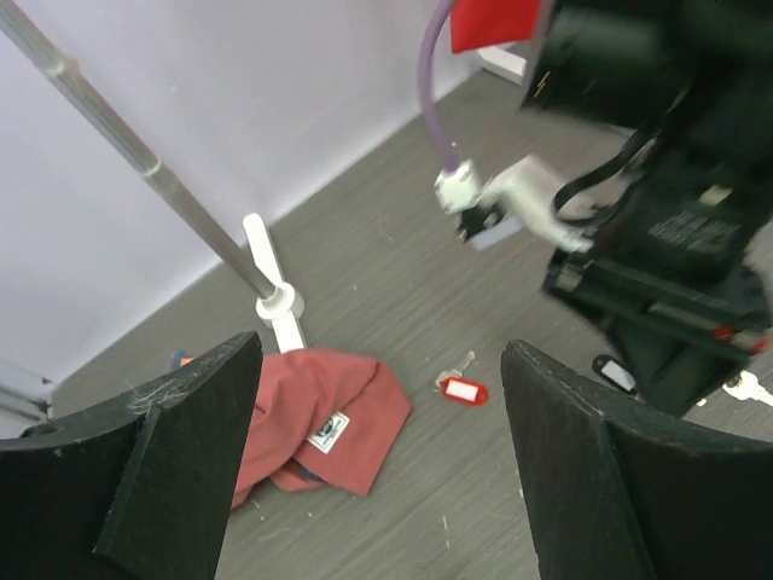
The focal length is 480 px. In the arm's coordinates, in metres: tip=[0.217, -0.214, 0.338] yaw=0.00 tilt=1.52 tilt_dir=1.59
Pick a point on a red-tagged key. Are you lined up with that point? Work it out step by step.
Red-tagged key: at (457, 389)
Where the gripper would land, going straight down: (516, 527)
Offset right in the image ~ -0.038 m
Offset up in the image ~ 0.129 m
Image right, in the arm's axes = (cos(yaw), sin(yaw)) = (cos(0.00), sin(0.00)) = (1.000, 0.000)
Image up, in the arm's axes = (-sin(yaw), cos(yaw)) = (0.000, 1.000)
Move = offset right * image right + offset up * image up = -0.038 * (1.000, 0.000) + 0.129 * (0.000, 1.000) = (-0.038, 0.129) m
Goal = tip + move = (0.217, -0.214) + (-0.038, 0.129) = (0.179, -0.085) m
Length of the move = sqrt((-0.038)**2 + 0.129**2) = 0.134 m
Lined up (within 0.02 m)? 0.134 >= 0.02, so no
